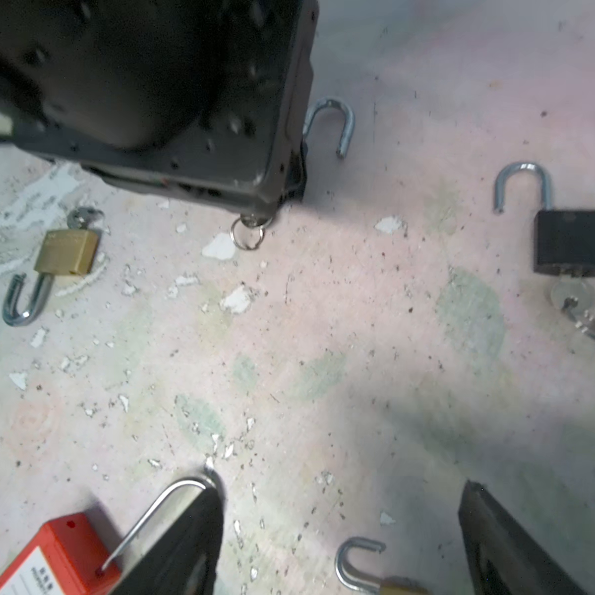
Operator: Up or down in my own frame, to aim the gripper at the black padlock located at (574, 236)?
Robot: Go up.
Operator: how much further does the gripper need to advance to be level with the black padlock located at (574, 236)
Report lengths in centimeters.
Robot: 9.2 cm along the approach axis.
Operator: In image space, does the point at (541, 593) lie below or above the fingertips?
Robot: The point at (541, 593) appears below the fingertips in the 2D image.
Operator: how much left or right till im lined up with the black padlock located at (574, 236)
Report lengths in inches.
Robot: 4.5 in to the right, approximately.
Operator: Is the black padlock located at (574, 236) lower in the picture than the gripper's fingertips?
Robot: No.
